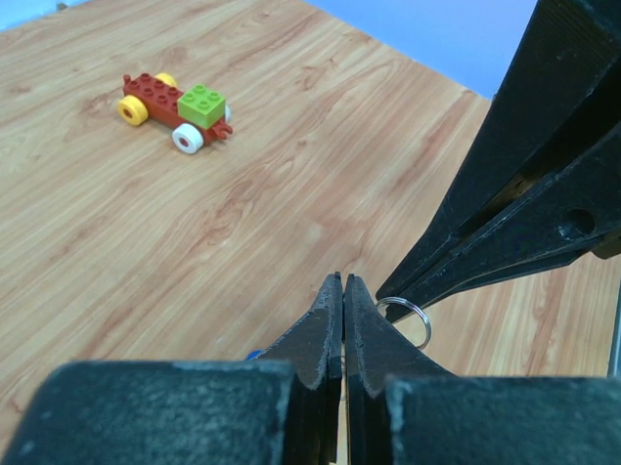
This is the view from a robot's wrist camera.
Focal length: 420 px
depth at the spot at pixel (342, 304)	4.6 inches.
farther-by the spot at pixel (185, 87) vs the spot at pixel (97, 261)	5.4 inches.
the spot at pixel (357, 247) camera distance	15.6 inches.
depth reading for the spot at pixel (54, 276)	13.2 inches.
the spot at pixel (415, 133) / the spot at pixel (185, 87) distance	10.7 inches.
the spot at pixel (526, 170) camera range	4.4 inches.
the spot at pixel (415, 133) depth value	20.0 inches.
